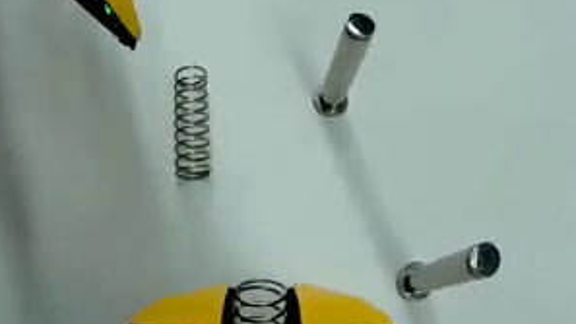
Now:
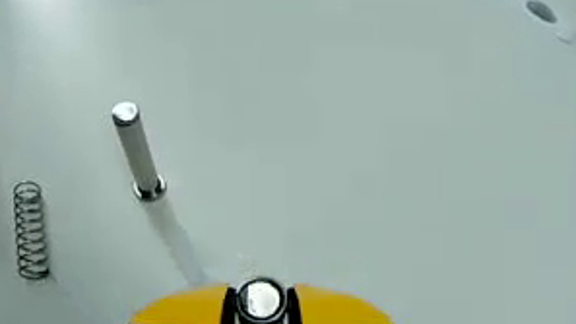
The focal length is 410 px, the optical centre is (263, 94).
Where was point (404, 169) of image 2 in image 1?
[552, 149]
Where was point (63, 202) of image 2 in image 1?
[226, 96]
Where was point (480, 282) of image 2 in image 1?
out of view
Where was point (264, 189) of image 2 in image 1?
[438, 131]
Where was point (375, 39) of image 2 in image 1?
[540, 9]
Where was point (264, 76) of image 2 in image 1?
[444, 13]
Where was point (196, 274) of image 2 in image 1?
[366, 206]
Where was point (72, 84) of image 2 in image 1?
out of view
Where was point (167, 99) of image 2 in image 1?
[348, 8]
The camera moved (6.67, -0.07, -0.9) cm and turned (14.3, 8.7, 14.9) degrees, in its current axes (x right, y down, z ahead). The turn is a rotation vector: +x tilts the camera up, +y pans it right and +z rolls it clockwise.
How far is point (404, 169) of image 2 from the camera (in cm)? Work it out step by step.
Same point in image 1: (552, 149)
Lens distortion: too large to triangulate
Estimated depth ~ 21.5 cm
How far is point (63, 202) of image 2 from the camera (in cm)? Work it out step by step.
Same point in image 1: (226, 96)
Lens distortion: too large to triangulate
Estimated depth ~ 19.3 cm
